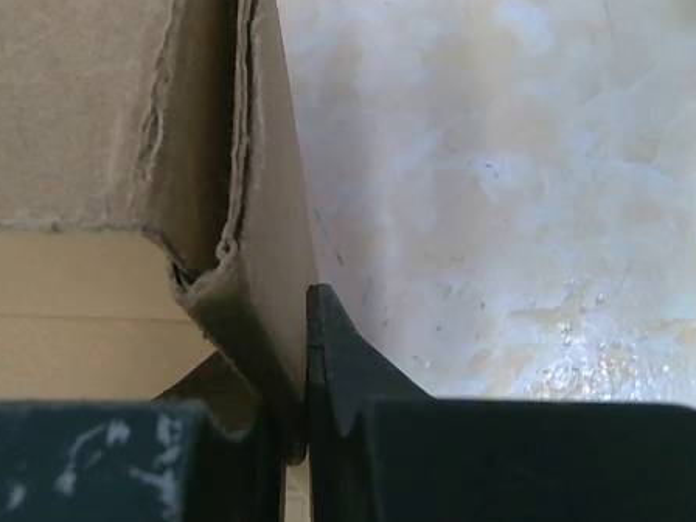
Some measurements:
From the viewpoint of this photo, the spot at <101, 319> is twenty-two centimetres away.
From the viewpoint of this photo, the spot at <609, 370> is twenty-two centimetres away.
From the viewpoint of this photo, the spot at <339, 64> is twenty-four centimetres away.
